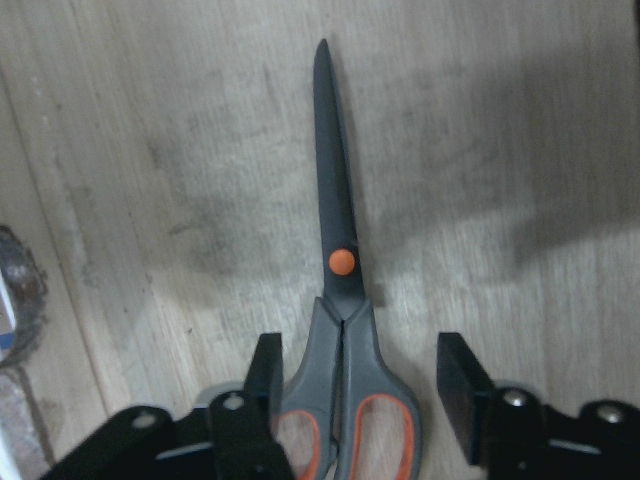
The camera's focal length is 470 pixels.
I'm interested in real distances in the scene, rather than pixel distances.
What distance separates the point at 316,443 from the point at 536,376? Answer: 0.096 metres
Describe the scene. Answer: A closed pair of scissors with dark blades and grey and orange handles lies on a pale, wood-look surface. Two black gripper fingers reach in from the bottom of the view, one on each side of the handles. At the left edge, part of a rough-edged opening and some whitish things are visible.
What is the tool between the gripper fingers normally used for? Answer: It is normally used for cutting things such as paper or fabric.
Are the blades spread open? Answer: No, the blades are closed together.
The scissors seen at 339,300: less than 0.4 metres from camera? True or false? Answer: True
